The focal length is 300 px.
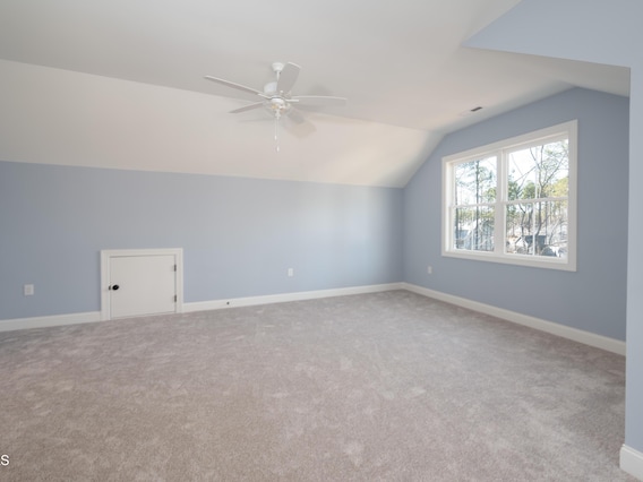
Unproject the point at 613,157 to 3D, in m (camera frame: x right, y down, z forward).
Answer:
(2.82, -0.80, 2.76)

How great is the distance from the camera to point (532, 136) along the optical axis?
344 centimetres

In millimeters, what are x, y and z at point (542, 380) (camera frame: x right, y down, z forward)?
(1762, 1108, 2296)

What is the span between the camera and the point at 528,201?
360 cm

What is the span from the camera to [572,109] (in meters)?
3.07

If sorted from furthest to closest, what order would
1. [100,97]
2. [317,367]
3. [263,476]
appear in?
1. [100,97]
2. [317,367]
3. [263,476]

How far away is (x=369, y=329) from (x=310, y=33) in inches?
118

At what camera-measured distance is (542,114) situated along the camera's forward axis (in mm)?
3343

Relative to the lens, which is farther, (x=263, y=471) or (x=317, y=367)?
(x=317, y=367)

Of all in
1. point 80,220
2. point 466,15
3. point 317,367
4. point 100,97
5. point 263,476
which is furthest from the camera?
point 80,220

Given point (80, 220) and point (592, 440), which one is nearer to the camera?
point (592, 440)

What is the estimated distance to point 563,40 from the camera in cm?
166

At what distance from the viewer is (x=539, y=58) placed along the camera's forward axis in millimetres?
2097

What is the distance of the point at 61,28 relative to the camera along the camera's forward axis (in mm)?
2290

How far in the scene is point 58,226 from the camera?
3888 millimetres

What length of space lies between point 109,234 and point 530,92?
211 inches

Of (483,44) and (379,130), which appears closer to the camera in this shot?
(483,44)

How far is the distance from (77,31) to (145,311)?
325 centimetres

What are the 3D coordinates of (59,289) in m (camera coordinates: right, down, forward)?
(-3.24, 0.60, 3.89)

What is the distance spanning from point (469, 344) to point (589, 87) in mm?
2666

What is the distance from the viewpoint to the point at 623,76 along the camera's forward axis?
1998 mm

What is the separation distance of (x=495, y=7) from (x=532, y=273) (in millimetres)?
2858

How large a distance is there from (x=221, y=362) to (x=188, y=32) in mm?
2695
